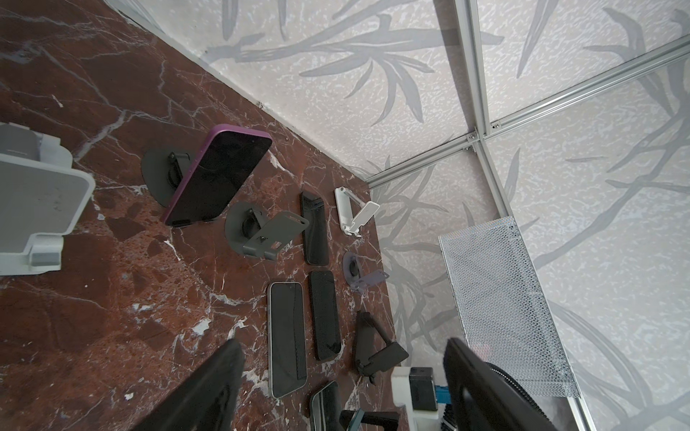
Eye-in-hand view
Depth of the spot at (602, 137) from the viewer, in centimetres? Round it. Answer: 59
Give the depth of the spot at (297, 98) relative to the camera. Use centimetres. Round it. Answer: 53
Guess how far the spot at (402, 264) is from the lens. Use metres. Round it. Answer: 0.80
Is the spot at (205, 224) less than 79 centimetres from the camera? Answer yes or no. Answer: Yes
